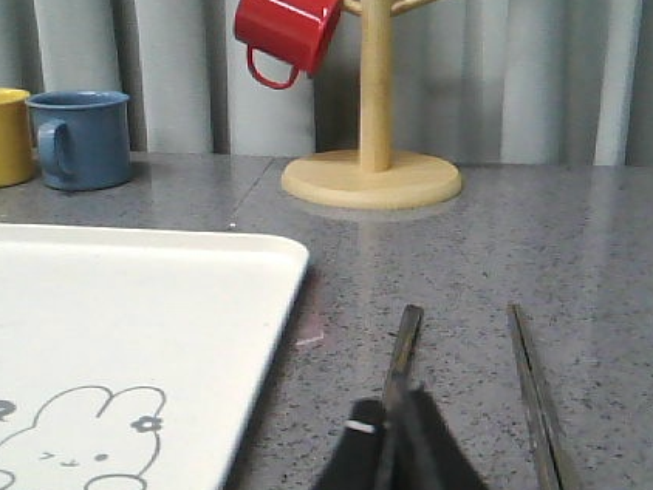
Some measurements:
What is the remaining forward travel for the fingers to reach the fork @ (406, 342)? In cm, please. Just the number.
22.7

Sideways move to line up with the fork @ (406, 342), please. In cm, please. Just the number. Positive means right.
+0.7

